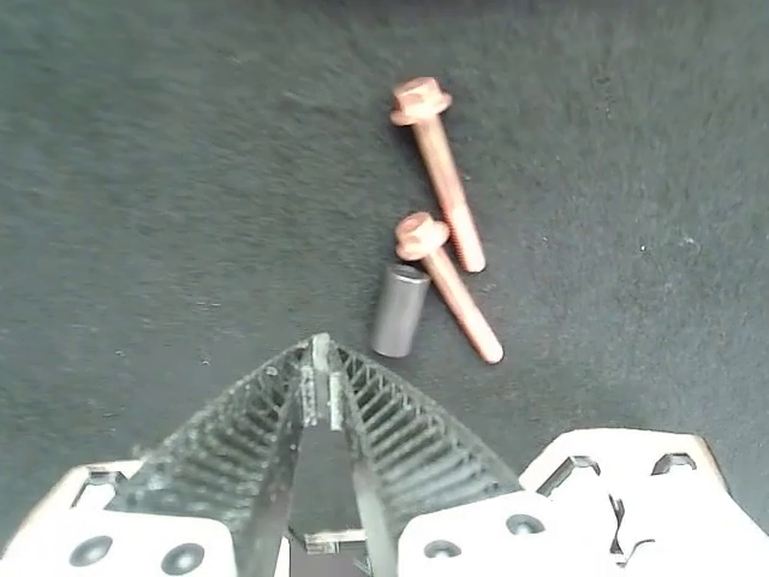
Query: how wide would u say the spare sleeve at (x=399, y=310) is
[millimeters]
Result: 18
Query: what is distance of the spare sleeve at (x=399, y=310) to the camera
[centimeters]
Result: 21.1
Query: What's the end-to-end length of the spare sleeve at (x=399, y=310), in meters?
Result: 0.038
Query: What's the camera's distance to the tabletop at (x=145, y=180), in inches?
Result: 7.5
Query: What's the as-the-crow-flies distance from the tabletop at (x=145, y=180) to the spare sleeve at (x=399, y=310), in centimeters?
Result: 10.2
